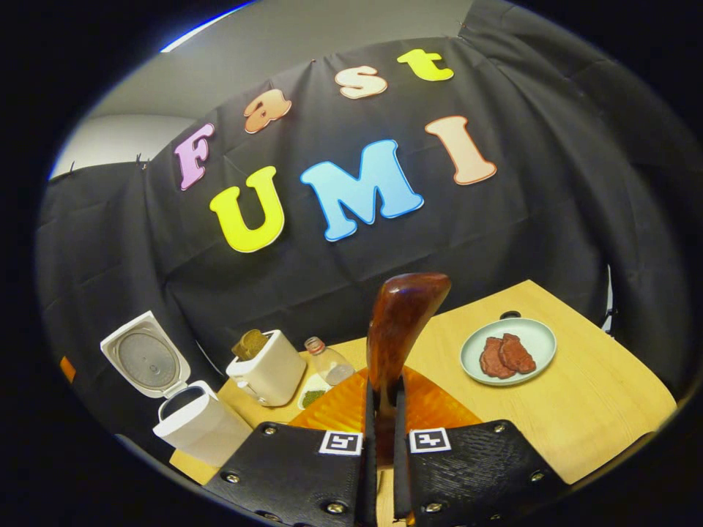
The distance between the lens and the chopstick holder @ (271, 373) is 0.524 meters.
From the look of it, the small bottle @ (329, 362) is 0.375 meters from the camera.
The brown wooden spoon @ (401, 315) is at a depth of 0.086 meters.
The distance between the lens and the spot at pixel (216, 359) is 0.993 meters.
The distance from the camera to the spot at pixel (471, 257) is 0.717 meters.
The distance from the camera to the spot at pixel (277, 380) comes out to 0.526 meters.
